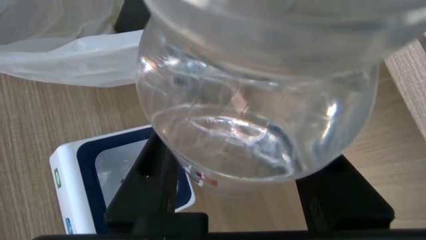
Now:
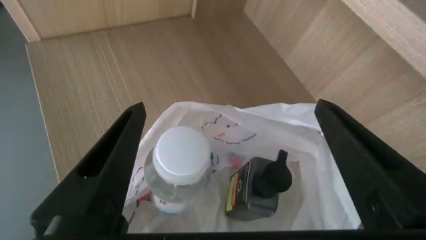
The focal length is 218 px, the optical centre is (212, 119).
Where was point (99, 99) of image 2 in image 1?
out of view
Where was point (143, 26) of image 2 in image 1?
out of view
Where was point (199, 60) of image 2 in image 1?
out of view
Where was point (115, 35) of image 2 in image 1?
out of view
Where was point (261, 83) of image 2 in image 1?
out of view
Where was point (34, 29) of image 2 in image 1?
out of view
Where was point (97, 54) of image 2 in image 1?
out of view
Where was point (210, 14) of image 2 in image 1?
out of view
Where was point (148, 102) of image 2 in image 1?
out of view
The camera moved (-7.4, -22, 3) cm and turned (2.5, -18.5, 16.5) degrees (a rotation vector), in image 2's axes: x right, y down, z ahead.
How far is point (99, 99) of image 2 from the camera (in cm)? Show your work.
In image 1: out of view, so can't triangulate
Estimated depth ≈ 34.7 cm
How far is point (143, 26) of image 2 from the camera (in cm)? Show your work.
In image 1: out of view, so can't triangulate
Estimated depth ≈ 44.5 cm
